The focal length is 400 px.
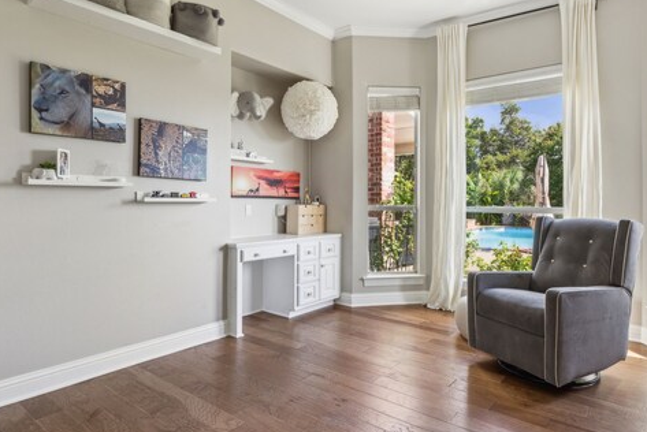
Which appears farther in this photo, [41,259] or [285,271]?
[285,271]

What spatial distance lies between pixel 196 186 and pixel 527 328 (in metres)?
2.57

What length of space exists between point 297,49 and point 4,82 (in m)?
2.44

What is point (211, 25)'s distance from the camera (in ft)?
9.92

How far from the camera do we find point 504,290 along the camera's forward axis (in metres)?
2.71

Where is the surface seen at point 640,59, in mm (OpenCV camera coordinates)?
(2575, -1269, 3033)

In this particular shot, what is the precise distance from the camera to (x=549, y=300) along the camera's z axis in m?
2.22

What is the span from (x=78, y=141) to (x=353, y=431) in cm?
231

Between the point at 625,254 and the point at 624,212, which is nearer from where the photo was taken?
the point at 625,254

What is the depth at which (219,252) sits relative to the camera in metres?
3.42

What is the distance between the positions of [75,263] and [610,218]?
396cm

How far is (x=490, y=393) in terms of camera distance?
7.55 feet

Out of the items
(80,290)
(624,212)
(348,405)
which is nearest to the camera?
(348,405)

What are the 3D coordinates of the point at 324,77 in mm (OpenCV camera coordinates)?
(28, -1509, 4360)

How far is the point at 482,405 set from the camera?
2165mm

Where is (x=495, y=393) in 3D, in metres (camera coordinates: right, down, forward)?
(1.01, 1.03, 2.30)

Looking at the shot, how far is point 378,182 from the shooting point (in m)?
4.42

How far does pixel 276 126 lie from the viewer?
4.29 m

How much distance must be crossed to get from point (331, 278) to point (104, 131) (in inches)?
97.1

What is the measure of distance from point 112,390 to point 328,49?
3.68 m

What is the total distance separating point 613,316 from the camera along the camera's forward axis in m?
2.32

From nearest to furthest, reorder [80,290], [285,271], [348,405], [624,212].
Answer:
[348,405] < [80,290] < [624,212] < [285,271]
